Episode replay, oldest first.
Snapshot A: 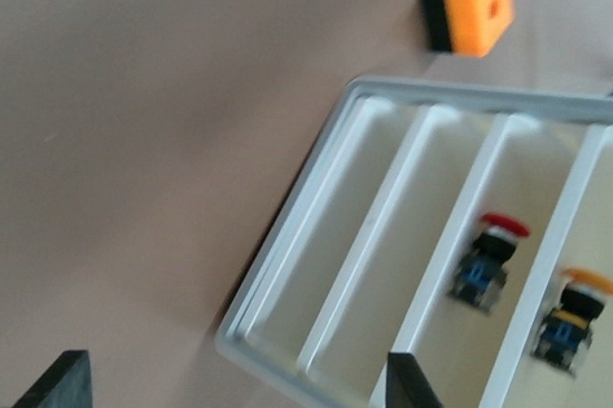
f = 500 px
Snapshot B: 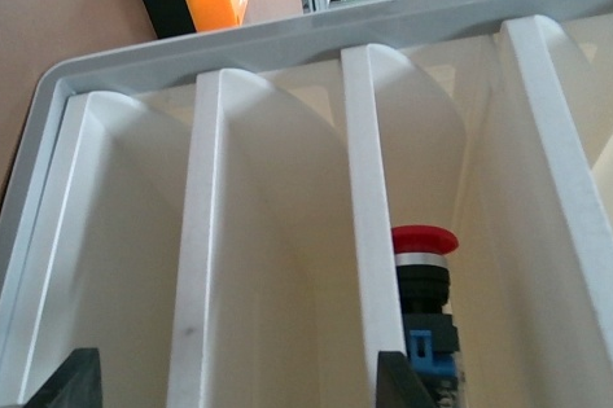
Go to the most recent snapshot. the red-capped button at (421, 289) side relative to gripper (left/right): right
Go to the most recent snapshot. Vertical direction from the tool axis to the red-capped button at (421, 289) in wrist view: up
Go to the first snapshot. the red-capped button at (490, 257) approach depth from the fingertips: 237 mm
